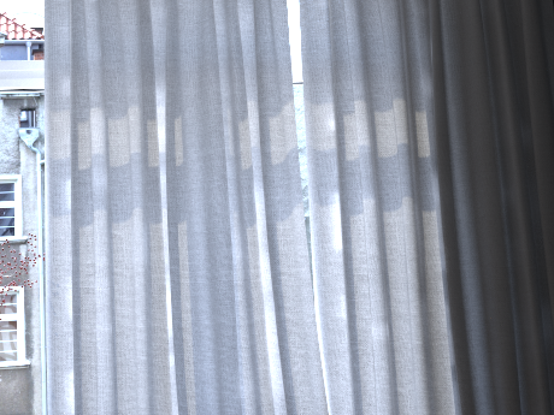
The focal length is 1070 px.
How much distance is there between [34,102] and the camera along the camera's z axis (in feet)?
13.1

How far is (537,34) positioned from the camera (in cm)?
380

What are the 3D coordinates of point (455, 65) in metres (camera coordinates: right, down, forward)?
(0.64, -0.51, 3.80)

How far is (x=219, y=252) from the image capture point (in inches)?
140

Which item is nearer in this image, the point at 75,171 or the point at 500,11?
the point at 75,171

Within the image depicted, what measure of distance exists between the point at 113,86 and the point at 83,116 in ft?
0.47

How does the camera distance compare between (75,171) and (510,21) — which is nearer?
(75,171)

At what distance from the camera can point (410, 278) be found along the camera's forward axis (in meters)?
3.67

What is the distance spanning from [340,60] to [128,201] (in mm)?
877

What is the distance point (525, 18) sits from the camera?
12.5ft

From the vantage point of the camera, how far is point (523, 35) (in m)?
3.83

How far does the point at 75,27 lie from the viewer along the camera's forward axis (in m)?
3.60

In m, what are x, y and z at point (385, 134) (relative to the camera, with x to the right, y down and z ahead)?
(0.38, -0.25, 3.69)

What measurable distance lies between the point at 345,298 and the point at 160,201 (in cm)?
70

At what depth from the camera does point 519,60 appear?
3.84m

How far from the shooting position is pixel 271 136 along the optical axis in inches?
143

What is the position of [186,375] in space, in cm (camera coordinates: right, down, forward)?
(-29, 54, 348)

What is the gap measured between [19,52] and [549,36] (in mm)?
1971

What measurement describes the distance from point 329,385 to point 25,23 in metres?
1.77

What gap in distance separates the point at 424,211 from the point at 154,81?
40.2 inches

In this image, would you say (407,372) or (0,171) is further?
(0,171)
